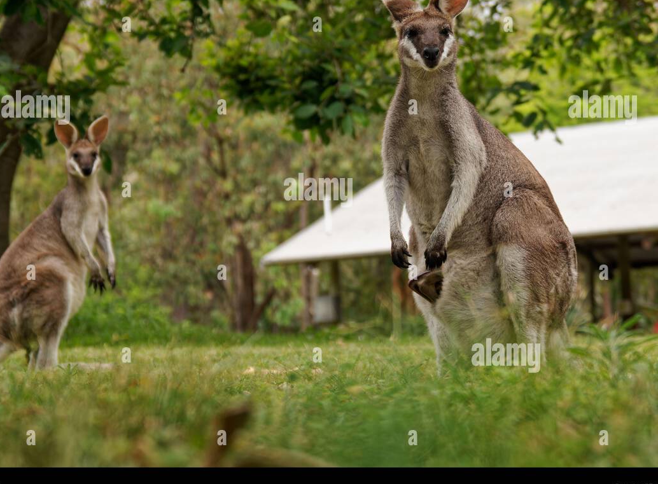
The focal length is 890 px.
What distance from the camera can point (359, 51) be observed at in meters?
10.7

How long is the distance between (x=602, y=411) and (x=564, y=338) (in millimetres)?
2084

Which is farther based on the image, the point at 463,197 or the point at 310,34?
the point at 310,34

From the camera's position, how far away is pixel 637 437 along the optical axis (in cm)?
275

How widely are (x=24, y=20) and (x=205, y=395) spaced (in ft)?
17.5

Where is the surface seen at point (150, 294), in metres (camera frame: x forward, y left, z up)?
(26.44, 5.32, -1.57)

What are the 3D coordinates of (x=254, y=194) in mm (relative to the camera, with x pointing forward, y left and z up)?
(26479, 2234, 1407)

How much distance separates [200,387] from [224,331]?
9.29 metres

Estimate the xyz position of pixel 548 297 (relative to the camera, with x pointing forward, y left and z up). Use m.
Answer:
(4.99, -1.22, -0.31)

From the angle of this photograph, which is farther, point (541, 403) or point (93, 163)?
point (93, 163)

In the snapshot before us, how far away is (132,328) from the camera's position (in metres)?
12.1

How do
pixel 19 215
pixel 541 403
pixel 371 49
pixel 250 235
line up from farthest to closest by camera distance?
pixel 250 235, pixel 19 215, pixel 371 49, pixel 541 403

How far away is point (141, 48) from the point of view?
24.3m

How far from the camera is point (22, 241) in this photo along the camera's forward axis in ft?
23.9

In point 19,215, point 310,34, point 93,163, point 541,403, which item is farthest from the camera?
point 19,215

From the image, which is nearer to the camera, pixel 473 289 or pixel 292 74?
pixel 473 289

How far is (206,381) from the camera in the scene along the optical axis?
3.63 meters

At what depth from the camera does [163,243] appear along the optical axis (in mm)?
28354

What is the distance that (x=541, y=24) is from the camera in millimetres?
11414

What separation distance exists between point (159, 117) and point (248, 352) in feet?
58.8

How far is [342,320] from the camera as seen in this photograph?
840 inches

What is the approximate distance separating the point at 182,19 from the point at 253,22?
1.82 metres

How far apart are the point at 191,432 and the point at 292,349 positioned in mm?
5928
